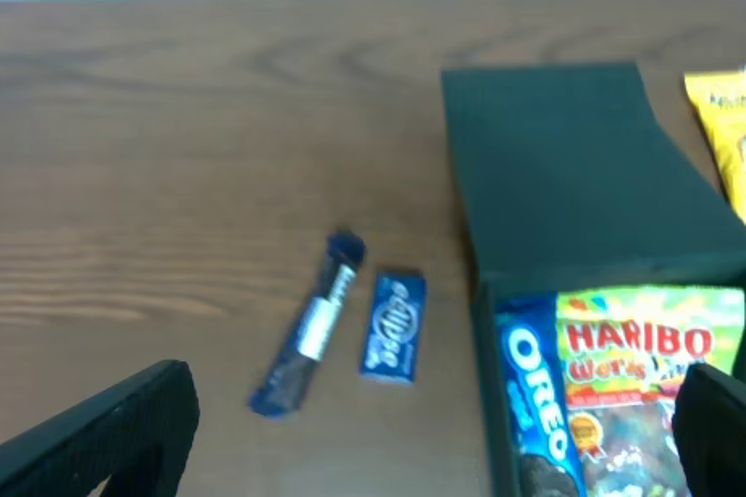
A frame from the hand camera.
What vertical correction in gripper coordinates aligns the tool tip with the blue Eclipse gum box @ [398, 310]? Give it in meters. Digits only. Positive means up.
-0.170
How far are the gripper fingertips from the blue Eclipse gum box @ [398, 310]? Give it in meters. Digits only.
0.301
